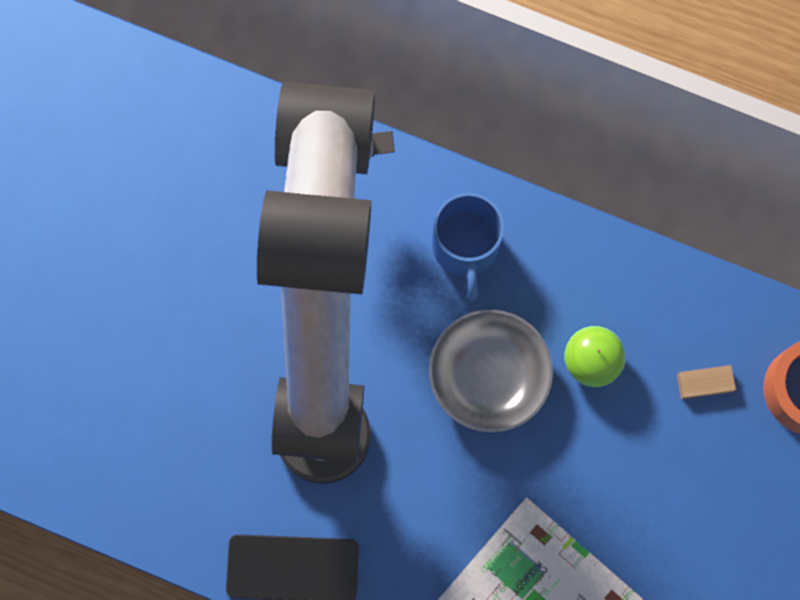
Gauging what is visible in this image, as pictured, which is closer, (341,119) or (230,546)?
(341,119)

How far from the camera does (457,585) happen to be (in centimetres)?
174.4

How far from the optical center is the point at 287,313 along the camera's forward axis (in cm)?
140.4

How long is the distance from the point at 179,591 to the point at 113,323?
0.70 metres

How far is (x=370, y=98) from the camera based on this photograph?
4.884ft

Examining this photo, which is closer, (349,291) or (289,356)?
(349,291)

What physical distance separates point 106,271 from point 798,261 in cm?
89.6

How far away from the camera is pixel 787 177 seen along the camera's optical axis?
184.2 cm

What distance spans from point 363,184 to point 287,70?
0.42m

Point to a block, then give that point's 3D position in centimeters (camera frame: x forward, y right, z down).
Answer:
(706, 382), at (178.5, 33.8, 9.1)

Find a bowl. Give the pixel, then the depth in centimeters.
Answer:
(490, 370), 179.8 centimeters

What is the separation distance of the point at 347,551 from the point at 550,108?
0.59 m

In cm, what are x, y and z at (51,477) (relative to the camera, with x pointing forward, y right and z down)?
(177.3, -38.2, 19.5)

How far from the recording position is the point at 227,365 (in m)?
1.80

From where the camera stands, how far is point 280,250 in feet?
4.25

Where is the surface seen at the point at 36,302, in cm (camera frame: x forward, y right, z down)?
(181.3, -40.7, 0.3)

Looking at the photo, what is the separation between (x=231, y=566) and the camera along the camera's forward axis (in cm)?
174.7

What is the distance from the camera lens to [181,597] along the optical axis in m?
2.38

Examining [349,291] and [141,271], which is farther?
[141,271]
